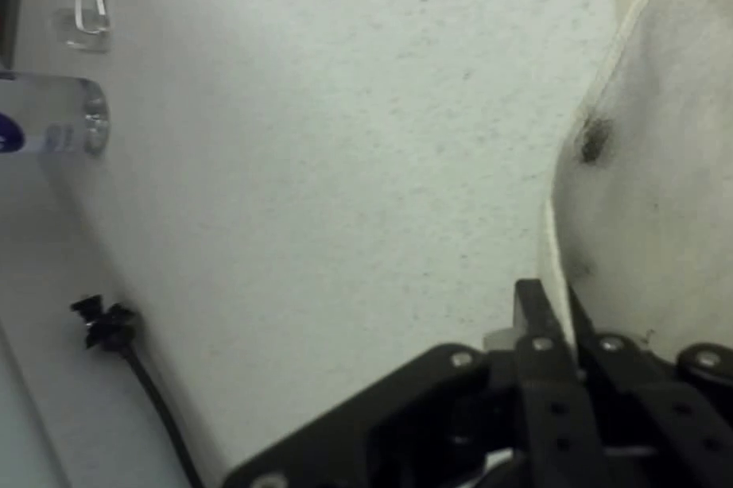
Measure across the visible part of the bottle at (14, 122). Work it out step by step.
Actual span ~ 7.1 cm
Edges: (14, 152), (15, 73)
Span in the image = sqrt((15 - 14)**2 + (152 - 73)**2) = 79 px
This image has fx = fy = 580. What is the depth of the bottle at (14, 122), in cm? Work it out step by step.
Depth = focal length * actual span / span in the image = 580 * 7.1 / 79 = 52.1 cm
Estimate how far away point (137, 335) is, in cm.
59.8
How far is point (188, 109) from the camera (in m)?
0.483
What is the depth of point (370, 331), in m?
0.374
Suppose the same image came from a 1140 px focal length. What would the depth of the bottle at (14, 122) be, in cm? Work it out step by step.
Depth = focal length * actual span / span in the image = 1140 * 7.1 / 79 = 102.5 cm
